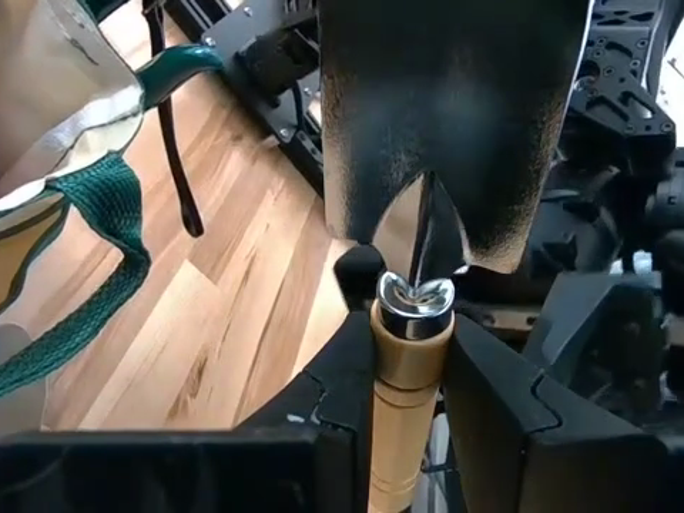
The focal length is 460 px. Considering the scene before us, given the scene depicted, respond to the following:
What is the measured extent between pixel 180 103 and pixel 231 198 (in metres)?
0.093

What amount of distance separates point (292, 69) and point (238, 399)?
0.310m

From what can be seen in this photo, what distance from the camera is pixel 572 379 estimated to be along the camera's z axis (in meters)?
0.154

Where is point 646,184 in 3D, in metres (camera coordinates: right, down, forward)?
(0.145, -0.034, 0.212)

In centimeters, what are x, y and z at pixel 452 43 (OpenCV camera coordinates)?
(1.7, -3.4, 7.2)

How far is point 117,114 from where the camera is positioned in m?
0.166

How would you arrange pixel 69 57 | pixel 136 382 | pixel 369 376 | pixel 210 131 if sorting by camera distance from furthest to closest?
pixel 210 131, pixel 136 382, pixel 69 57, pixel 369 376

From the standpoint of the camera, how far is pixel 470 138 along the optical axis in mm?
79

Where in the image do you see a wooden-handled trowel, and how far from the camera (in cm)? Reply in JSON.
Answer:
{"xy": [443, 128], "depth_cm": 7.9}

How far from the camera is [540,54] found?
0.071 metres

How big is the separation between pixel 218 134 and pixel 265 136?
0.069 meters

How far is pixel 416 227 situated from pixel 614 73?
0.671 feet

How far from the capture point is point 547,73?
7.2 centimetres

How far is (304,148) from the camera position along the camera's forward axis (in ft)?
1.662

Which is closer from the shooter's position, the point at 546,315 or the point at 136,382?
the point at 546,315

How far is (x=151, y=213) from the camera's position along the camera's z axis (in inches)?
13.45

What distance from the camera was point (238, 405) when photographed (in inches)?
13.47

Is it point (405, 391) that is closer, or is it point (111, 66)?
point (405, 391)
